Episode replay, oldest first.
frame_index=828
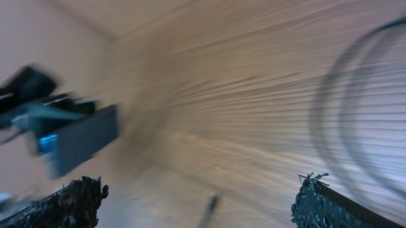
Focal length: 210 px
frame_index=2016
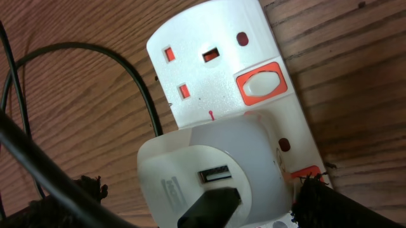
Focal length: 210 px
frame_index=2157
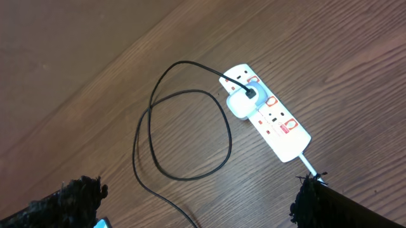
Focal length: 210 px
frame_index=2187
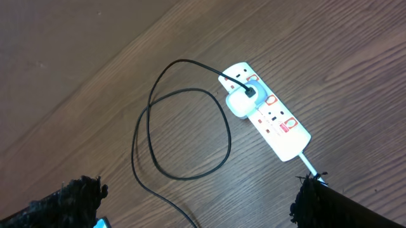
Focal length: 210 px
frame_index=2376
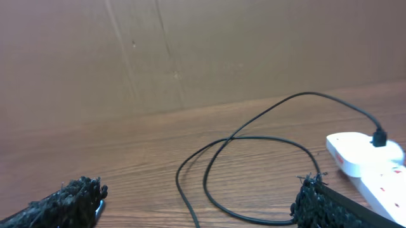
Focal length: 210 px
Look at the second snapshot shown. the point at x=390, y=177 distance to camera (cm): 10.5
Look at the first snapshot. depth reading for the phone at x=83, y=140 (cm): 33.7
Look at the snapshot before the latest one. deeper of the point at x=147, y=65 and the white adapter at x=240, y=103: point at x=147, y=65
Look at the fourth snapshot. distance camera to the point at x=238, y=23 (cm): 45.9
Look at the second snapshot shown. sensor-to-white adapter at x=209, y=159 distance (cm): 7.7
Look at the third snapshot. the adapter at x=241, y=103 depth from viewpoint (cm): 36.5
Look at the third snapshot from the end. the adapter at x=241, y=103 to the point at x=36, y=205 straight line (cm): 32.9
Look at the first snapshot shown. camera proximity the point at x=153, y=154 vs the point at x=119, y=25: point at x=153, y=154
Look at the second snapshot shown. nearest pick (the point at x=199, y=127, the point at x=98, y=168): point at x=199, y=127
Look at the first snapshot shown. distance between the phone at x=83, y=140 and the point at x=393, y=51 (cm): 43.9
